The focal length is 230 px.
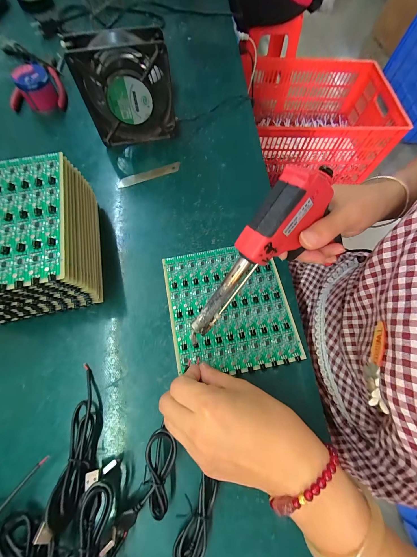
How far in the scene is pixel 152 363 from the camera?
252 mm

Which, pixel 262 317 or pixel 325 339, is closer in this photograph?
pixel 262 317

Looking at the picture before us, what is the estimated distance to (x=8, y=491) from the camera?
0.210 meters

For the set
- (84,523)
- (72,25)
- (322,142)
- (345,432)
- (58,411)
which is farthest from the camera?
(322,142)

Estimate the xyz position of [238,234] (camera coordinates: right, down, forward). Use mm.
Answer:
(41, -61, 312)

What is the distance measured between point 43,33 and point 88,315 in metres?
0.589

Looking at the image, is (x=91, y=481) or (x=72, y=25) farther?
(x=72, y=25)

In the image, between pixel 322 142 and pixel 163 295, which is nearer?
pixel 163 295

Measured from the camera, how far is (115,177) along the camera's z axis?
34.6cm

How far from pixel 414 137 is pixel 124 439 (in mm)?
2078

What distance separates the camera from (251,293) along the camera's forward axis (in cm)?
28.0

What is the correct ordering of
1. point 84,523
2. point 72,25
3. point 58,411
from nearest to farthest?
point 84,523 → point 58,411 → point 72,25

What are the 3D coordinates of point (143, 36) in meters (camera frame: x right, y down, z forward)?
(-0.080, -0.300, 0.281)

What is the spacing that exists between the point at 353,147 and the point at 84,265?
1.146 m

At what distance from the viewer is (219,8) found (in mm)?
480

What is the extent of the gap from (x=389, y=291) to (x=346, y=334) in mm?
91

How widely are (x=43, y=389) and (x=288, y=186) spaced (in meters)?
0.313

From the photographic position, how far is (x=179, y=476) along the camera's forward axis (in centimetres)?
22.4

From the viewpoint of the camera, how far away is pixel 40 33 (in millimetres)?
446

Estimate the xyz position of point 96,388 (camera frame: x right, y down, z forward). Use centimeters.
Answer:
(-12.1, 11.9, 24.5)

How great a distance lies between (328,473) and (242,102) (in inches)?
20.43

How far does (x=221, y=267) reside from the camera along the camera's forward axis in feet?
0.961

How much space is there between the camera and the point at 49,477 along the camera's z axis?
0.704 feet
